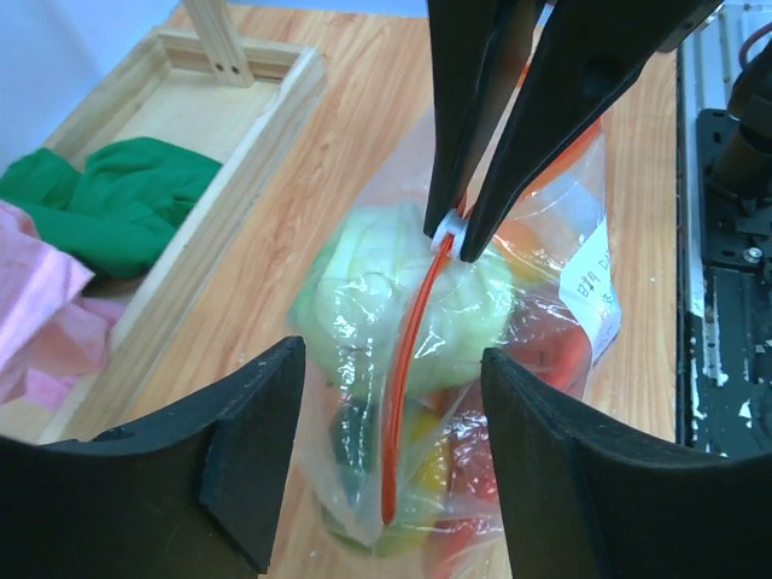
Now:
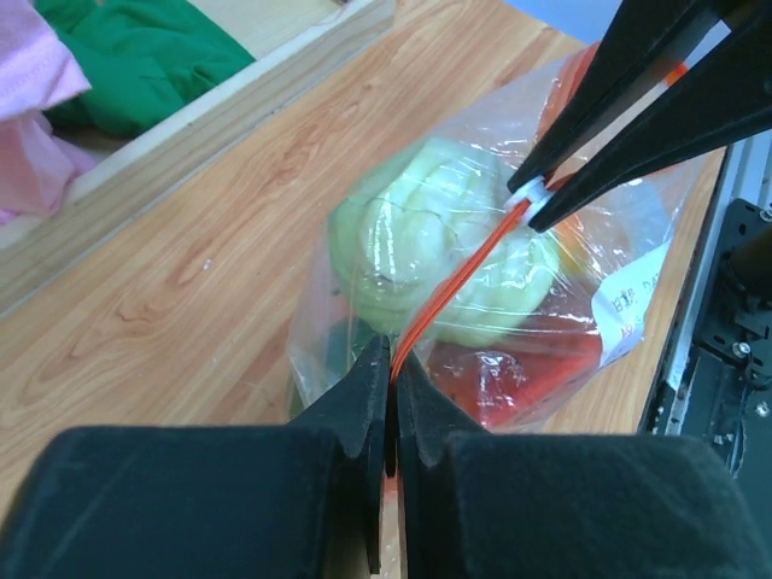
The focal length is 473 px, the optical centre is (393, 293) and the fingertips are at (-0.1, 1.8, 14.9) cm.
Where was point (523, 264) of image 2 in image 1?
[475, 285]
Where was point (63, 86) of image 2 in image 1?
[73, 282]
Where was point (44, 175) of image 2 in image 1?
[85, 341]
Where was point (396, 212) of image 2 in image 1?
[342, 285]
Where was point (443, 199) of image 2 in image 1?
[379, 257]
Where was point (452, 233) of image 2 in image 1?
[396, 283]
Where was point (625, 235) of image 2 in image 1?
[563, 227]
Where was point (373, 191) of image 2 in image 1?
[316, 275]
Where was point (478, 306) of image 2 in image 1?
[451, 342]
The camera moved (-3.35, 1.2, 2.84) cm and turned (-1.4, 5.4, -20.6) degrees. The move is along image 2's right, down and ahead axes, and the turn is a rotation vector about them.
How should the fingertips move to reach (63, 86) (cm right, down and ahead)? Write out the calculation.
Same point in image 1: (73, 282)
Lens distortion: small
With the camera's turn undone = (73, 282) rotated by (1.4, -5.4, 20.6) degrees = (32, 141)
Shift in y = 141 - 86 = 55 px
Pixels from centre = 141 - 293 = -152 px
Depth = (focal length · move down - pixels from centre · move ahead) / shift = (473 · 1.2 - (-152) · 2.84) / 55 = (567.6 - (-431.68)) / 55 = 999.28 / 55 = 18.2 cm
Right of the camera ≈ -12.9 cm
Down from the camera ≈ -8.1 cm
Offset = (right, down, depth) - fingertips = (-12.9, -8.1, 18.2) - (-0.1, 1.8, 14.9) = (-12.8, -9.9, 3.3) cm
Between the fingers? no
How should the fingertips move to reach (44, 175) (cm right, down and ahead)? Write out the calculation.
Same point in image 1: (85, 341)
Lens distortion: small
With the camera's turn undone = (85, 341) rotated by (1.4, -5.4, 20.6) degrees = (23, 205)
Shift in y = 205 - 175 = 30 px
Pixels from centre = 205 - 293 = -88 px
Depth = (focal length · move down - pixels from centre · move ahead) / shift = (473 · 1.2 - (-88) · 2.84) / 30 = (567.6 - (-249.92)) / 30 = 817.52 / 30 = 27.3 cm
Right of the camera ≈ -20.5 cm
Down from the camera ≈ -6.9 cm
Offset = (right, down, depth) - fingertips = (-20.5, -6.9, 27.3) - (-0.1, 1.8, 14.9) = (-20.4, -8.7, 12.4) cm
Between the fingers? no
